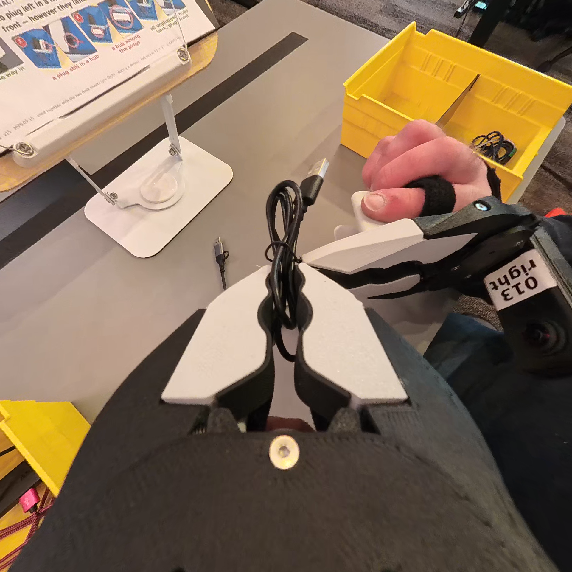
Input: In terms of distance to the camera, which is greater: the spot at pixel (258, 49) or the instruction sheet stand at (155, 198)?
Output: That would be the spot at pixel (258, 49).
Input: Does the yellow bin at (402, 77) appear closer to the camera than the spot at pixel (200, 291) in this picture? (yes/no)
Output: No.
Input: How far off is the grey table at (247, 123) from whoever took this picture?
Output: It's about 18.8 in away.
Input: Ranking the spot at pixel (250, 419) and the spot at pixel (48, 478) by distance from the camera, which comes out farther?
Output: The spot at pixel (250, 419).
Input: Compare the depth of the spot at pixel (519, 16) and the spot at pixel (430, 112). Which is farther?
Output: The more distant is the spot at pixel (519, 16).
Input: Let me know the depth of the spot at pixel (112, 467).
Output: About 2.0 in from the camera.
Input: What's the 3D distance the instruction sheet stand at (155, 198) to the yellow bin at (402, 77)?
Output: My estimate is 20.6 in.
